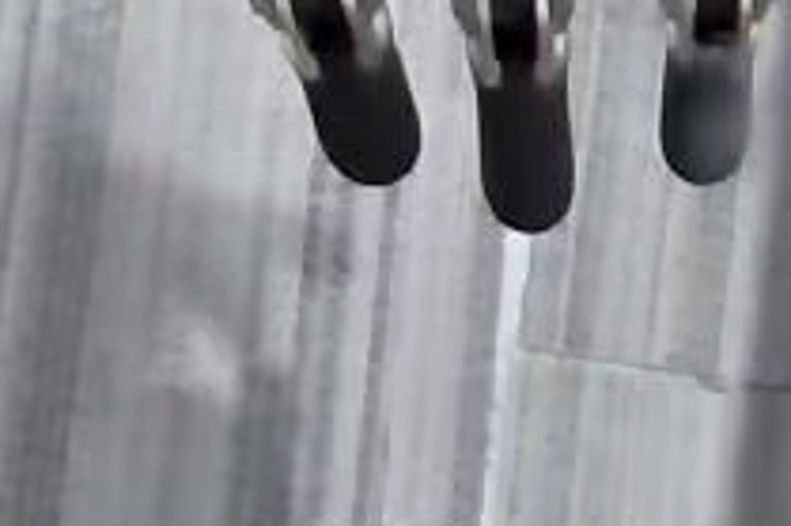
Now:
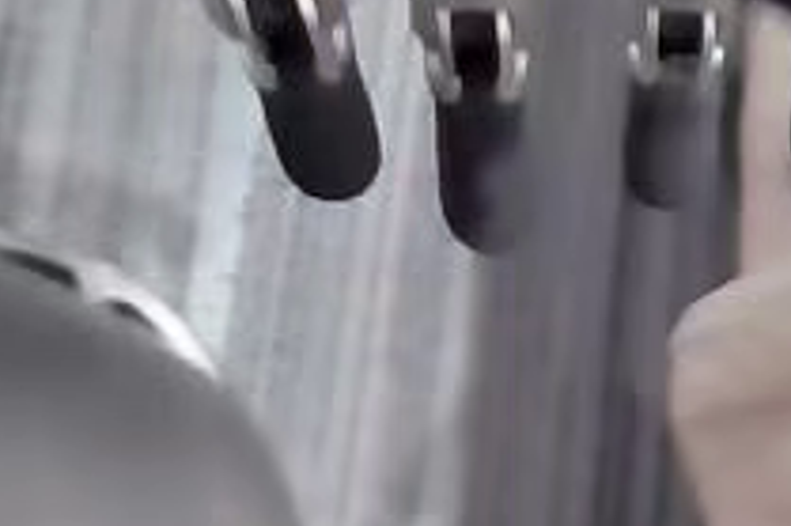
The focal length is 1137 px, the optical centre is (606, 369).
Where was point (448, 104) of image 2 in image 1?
on the gripper
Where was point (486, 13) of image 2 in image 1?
on the gripper
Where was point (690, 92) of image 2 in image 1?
on the gripper
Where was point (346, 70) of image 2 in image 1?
on the gripper
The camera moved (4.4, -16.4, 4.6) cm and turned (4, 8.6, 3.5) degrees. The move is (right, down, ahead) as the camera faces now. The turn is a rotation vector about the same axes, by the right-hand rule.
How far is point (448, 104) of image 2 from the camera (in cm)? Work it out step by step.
In image 1: it moves with the camera, so can't triangulate
Depth ≈ 16.1 cm
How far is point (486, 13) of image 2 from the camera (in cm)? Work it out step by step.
In image 1: it moves with the camera, so can't triangulate
Depth ≈ 14.9 cm
